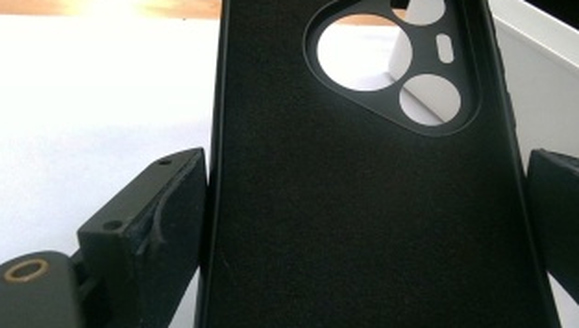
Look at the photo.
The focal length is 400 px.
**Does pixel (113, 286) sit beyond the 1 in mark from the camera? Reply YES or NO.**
YES

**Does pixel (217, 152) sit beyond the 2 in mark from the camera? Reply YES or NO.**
YES

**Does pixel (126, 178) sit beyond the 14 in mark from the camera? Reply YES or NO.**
NO

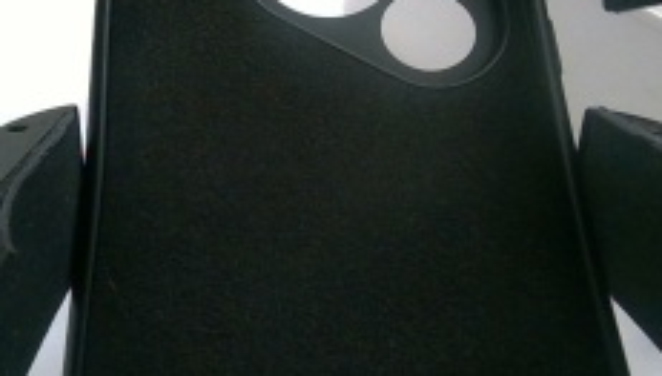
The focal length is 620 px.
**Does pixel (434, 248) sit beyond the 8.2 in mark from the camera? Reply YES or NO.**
NO

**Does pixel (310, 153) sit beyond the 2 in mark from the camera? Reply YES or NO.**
YES

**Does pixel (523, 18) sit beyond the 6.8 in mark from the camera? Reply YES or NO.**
NO

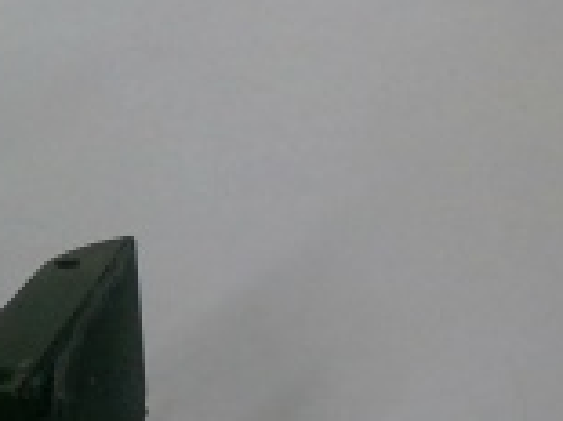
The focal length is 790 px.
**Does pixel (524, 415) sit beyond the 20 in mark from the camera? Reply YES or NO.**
NO

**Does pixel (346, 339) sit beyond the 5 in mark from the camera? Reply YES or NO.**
YES

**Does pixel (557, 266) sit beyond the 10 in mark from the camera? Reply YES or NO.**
NO

